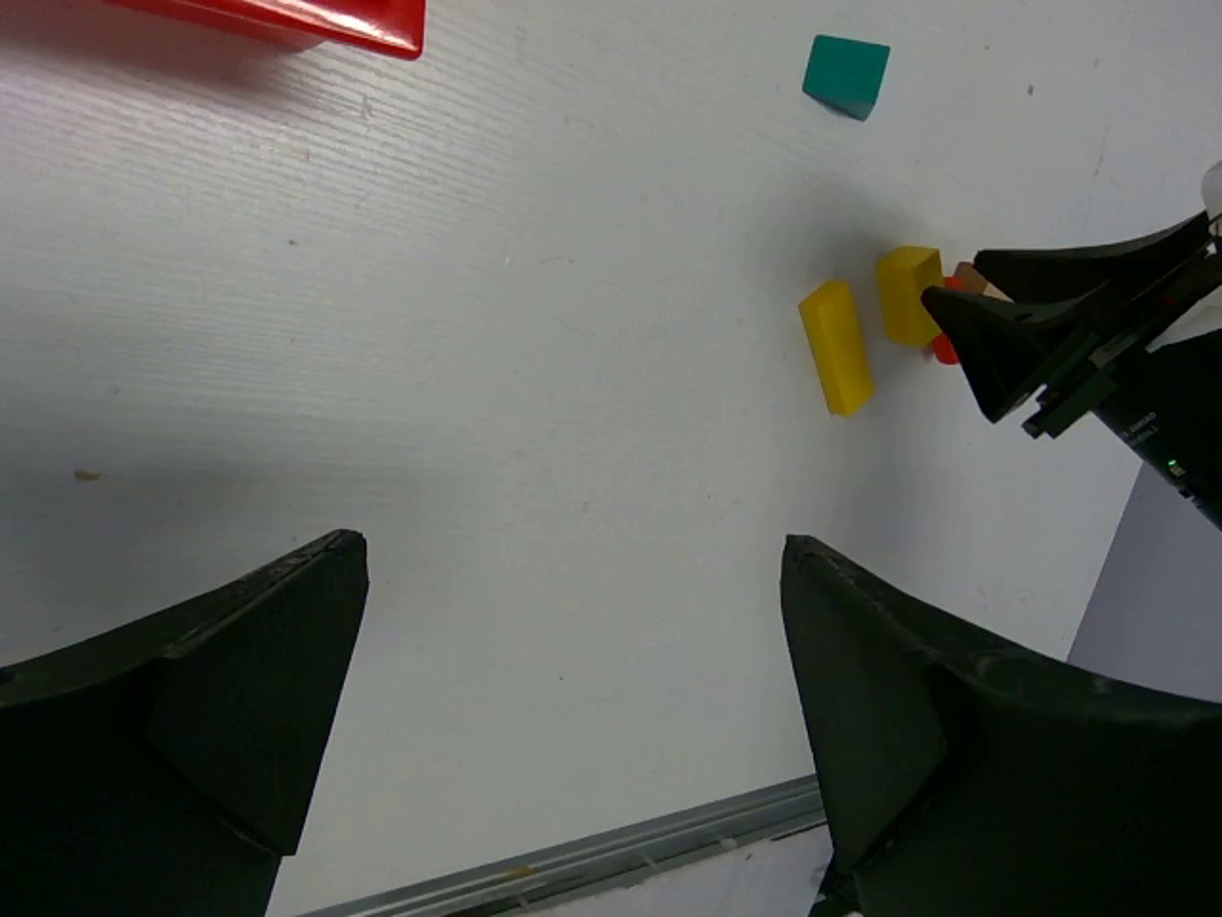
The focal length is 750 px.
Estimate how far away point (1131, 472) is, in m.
0.712
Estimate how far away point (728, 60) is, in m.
0.327
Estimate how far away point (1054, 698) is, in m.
0.067
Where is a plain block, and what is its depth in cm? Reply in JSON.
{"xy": [846, 67], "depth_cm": 34.9}
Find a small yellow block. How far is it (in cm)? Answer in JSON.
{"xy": [829, 314], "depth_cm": 39.5}
